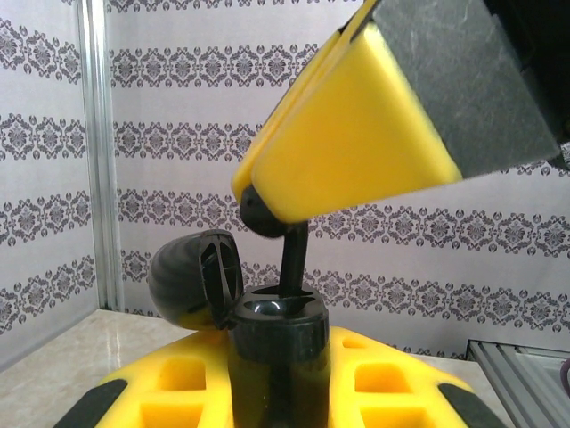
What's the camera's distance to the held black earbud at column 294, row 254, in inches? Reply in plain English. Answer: The distance between the lens and the held black earbud at column 294, row 254 is 3.5 in.
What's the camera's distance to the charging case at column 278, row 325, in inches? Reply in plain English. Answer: The distance between the lens and the charging case at column 278, row 325 is 2.4 in.
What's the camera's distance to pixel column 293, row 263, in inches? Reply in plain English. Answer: The distance between the lens and pixel column 293, row 263 is 3.5 in.
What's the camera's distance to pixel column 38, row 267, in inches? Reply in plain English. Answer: The distance between the lens and pixel column 38, row 267 is 23.6 in.
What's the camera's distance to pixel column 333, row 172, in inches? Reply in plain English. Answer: The distance between the lens and pixel column 333, row 172 is 2.8 in.
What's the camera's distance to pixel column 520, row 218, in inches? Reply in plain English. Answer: The distance between the lens and pixel column 520, row 218 is 22.7 in.
